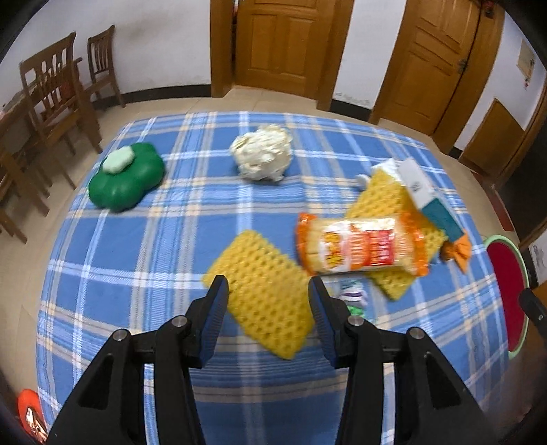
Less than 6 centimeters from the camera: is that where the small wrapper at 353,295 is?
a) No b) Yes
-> a
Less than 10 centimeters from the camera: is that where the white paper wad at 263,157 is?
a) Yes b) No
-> b
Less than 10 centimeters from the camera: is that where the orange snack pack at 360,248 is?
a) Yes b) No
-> b
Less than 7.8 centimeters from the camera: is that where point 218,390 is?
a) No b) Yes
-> a
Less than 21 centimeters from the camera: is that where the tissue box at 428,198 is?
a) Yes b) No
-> a
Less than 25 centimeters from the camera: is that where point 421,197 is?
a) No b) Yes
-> b
